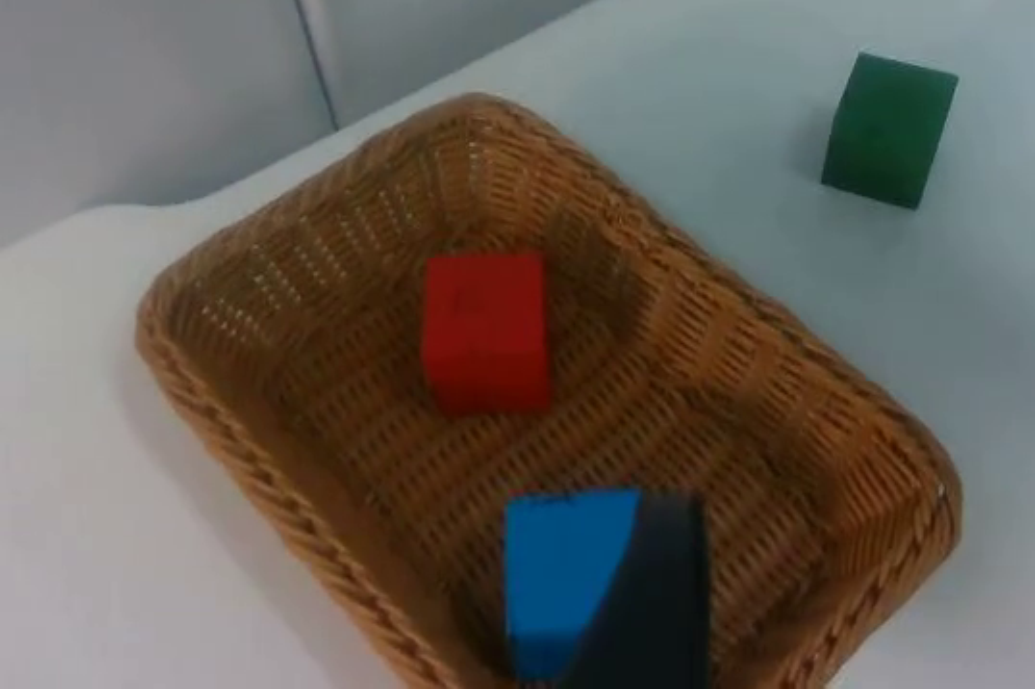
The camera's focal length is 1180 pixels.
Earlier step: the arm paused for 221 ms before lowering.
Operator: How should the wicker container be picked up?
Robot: Gently, by its rim, keeping it level.
Operator: Depth to the red cube at pixel (x=483, y=328), please. Roughly is fine.
Robot: Around 466 millimetres
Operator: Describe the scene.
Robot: A brown woven basket sits on a white surface with a red cube inside it. A blue cube is at the lower part of the basket, partly covered by a dark gripper finger. A green cube lies outside the basket at the upper right.
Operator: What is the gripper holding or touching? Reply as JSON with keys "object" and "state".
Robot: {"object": "blue cube", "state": "appears to be held or touched"}
Operator: Determine whether the red cube at pixel (x=483, y=328) is narrower than 78 millimetres.
Robot: Yes
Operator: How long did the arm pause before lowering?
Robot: 221 ms
